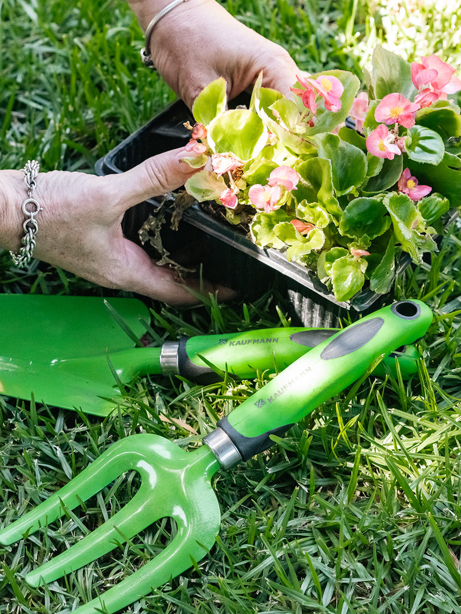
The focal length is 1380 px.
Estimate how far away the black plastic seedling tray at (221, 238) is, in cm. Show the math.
Endpoints: (132, 133), (338, 326)
Physical size ≈ 17.2 cm
Apparent size = √((338 − 132)² + (326 − 133)²) = 282 px
Distance = focal length × physical size / apparent size = 1380 × 17.2 / 282 = 84.2 cm
